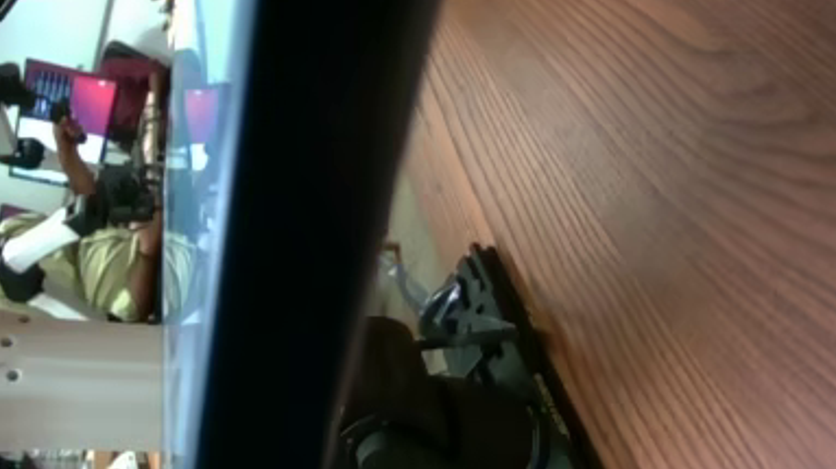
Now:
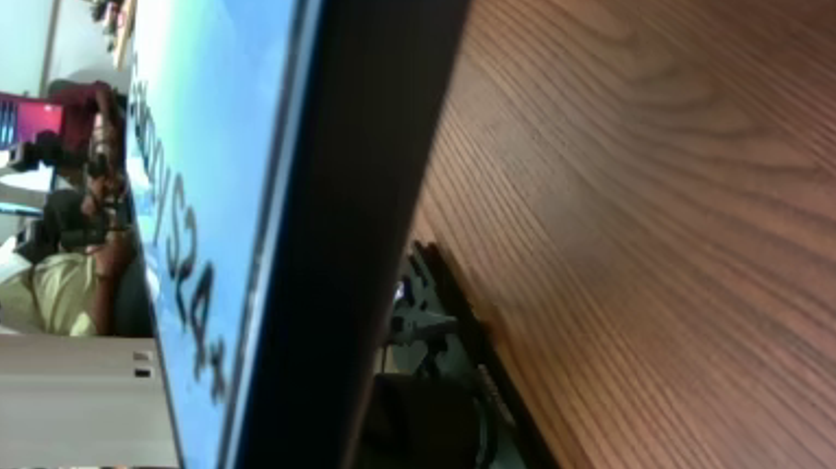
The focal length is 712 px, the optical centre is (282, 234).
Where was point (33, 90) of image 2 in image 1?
[88, 64]
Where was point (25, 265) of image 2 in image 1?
[72, 237]
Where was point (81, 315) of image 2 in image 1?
[123, 291]
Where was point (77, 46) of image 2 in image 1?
[133, 23]
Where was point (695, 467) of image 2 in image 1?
out of view
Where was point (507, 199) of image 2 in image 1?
[575, 208]
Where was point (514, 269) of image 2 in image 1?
[577, 279]
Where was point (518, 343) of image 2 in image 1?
[577, 355]
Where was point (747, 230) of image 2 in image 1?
out of view
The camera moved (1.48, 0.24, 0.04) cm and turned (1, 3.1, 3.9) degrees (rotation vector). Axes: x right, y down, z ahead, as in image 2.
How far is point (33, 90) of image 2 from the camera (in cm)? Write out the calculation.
Same point in image 1: (88, 64)
Lens distortion: small
Without the rotation = (88, 64) rotated by (-1, -3.1, -3.9) degrees = (36, 89)
Parallax in x = 36 − 33 = 3 px, too small to triangulate
Estimated depth ≈ 359.5 cm
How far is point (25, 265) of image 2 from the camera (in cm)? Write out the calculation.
Same point in image 1: (72, 237)
Lens distortion: small
Without the rotation = (72, 237) rotated by (-1, -3.1, -3.9) degrees = (30, 265)
Parallax in x = 30 − 25 = 5 px, too small to triangulate
Estimated depth ≈ 167.0 cm
